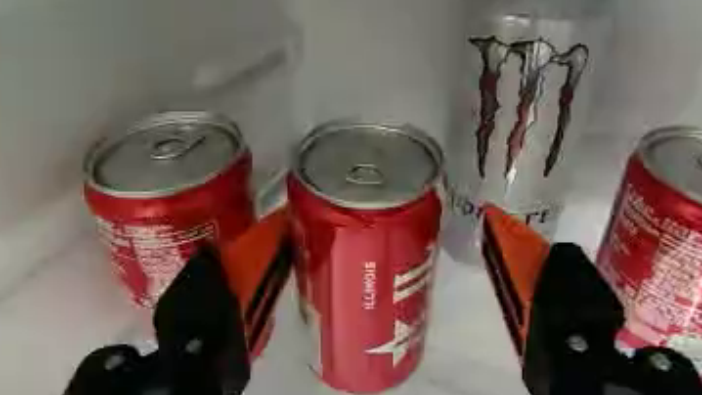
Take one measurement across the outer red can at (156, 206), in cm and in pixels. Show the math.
True size ≈ 5.6 cm
Edges: (102, 238), (249, 152)
Apparent size = √((249 - 102)² + (238 - 152)²) = 170 px
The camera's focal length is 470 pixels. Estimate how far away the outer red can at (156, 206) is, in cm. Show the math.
Depth = focal length · true size / apparent size = 470 · 5.6 / 170 = 15.5 cm
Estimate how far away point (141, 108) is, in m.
0.197
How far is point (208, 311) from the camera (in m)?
0.123
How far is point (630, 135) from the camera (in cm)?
25.3
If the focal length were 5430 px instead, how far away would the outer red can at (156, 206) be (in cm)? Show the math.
Depth = focal length · true size / apparent size = 5430 · 5.6 / 170 = 178.9 cm
